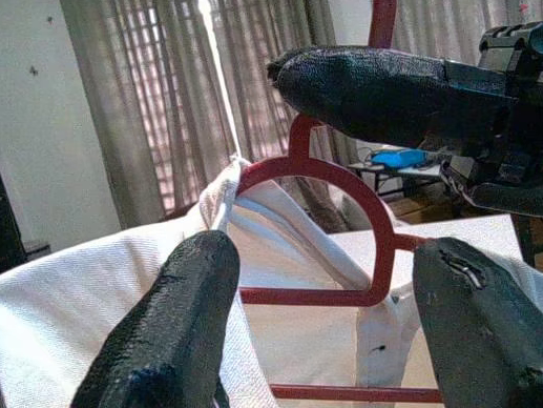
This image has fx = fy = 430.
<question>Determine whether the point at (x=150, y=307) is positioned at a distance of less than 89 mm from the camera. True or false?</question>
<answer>True</answer>
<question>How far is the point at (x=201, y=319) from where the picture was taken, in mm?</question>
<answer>70 mm</answer>
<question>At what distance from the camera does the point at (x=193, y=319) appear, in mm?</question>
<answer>68 mm</answer>
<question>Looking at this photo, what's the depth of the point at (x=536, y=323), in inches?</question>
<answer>2.5 in</answer>
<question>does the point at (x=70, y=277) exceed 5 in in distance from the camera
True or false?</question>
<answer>True</answer>
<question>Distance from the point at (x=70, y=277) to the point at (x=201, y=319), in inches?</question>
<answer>5.6 in</answer>
